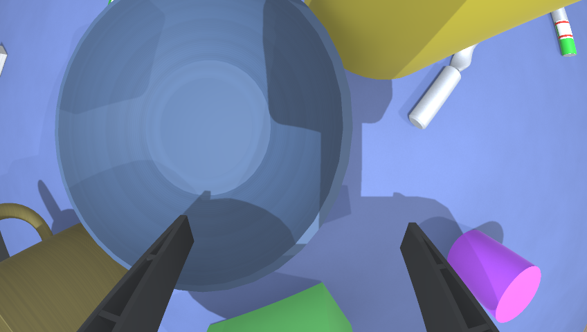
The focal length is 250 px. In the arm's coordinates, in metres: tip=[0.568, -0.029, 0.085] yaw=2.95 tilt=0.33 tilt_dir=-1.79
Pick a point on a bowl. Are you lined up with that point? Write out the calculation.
Bowl: pixel (205, 132)
Going straight down, the gripper lands at: (297, 211)
Offset right in the picture ≈ -0.044 m
Offset up in the picture ≈ 0.038 m
Picture right, in the arm's axes = (cos(yaw), sin(yaw)) = (cos(2.95), sin(2.95)) = (-0.982, 0.190)
Picture up, in the arm's axes = (-sin(yaw), cos(yaw)) = (-0.190, -0.982)
Move = offset right × picture right + offset up × picture up = -0.044 × (-0.982, 0.190) + 0.038 × (-0.190, -0.982) = (0.036, -0.046) m
Goal = tip + move = (0.568, -0.029) + (0.036, -0.046) = (0.604, -0.075) m
Length of the move = √(0.036² + (-0.046)²) = 0.058 m
Lined up (within 0.02 m)? 0.058 ≥ 0.02, so no
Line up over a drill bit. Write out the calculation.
Drill bit: pixel (441, 89)
Going straight down, the gripper lands at: (297, 211)
Offset right in the picture ≈ 0.068 m
Offset up in the picture ≈ 0.063 m
Picture right, in the arm's axes = (cos(yaw), sin(yaw)) = (cos(2.95), sin(2.95)) = (-0.982, 0.190)
Picture up, in the arm's axes = (-sin(yaw), cos(yaw)) = (-0.190, -0.982)
Move = offset right × picture right + offset up × picture up = 0.068 × (-0.982, 0.190) + 0.063 × (-0.190, -0.982) = (-0.079, -0.049) m
Goal = tip + move = (0.568, -0.029) + (-0.079, -0.049) = (0.489, -0.078) m
Length of the move = √((-0.079)² + (-0.049)²) = 0.093 m
Already lined up (within 0.02 m)? 0.093 ≥ 0.02, so no
